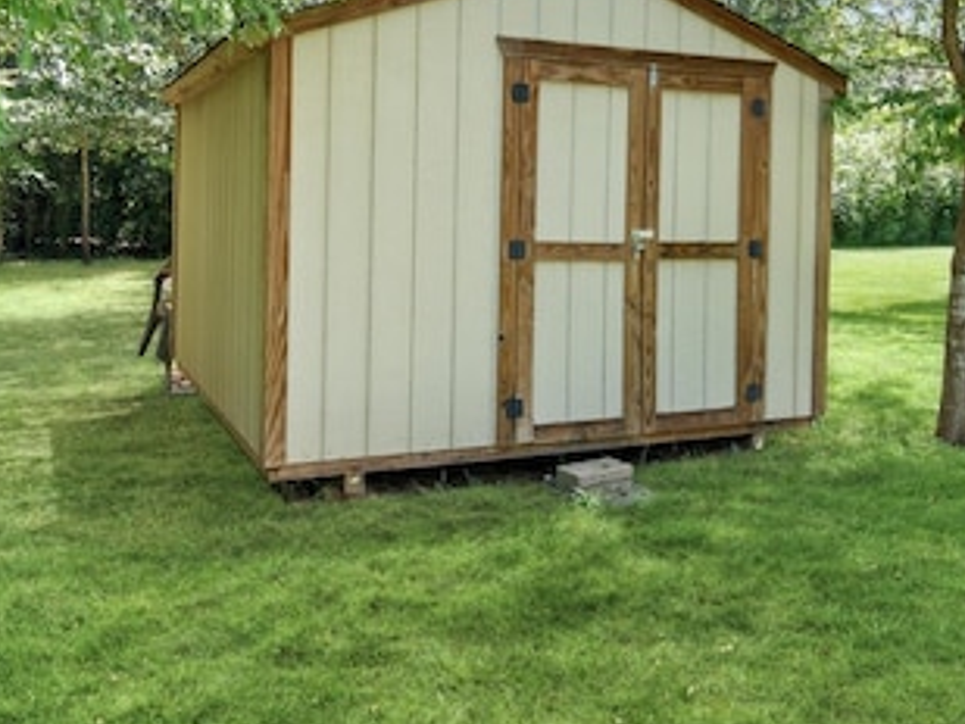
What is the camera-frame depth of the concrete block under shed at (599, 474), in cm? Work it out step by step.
Opposite edges: (553, 478), (634, 479)
True size across the view ≈ 34.8 cm
Size in pixels = √((634 - 553)² + (479 - 478)²) = 81 px
Focal length ≈ 1010 px
Depth = focal length · true size / size in pixels = 1010 · 34.8 / 81 = 433.9 cm
